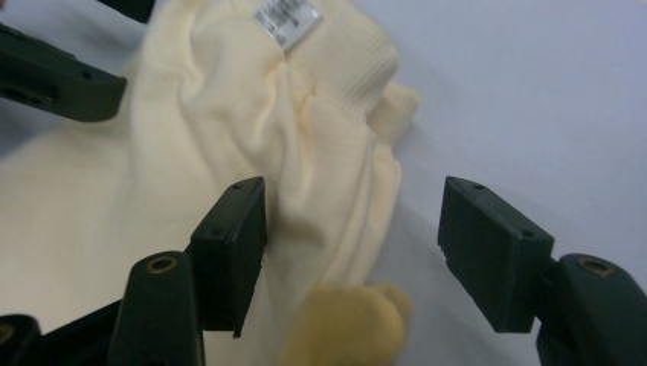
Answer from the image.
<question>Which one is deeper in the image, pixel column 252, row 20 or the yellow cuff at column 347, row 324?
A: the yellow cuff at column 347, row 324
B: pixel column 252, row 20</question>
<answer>B</answer>
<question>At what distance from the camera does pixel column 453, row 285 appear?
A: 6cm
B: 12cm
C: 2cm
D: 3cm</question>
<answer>B</answer>
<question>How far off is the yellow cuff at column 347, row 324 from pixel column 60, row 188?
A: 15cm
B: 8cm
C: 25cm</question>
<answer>A</answer>
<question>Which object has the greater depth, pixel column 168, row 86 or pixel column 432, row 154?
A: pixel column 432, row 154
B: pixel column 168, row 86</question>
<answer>A</answer>
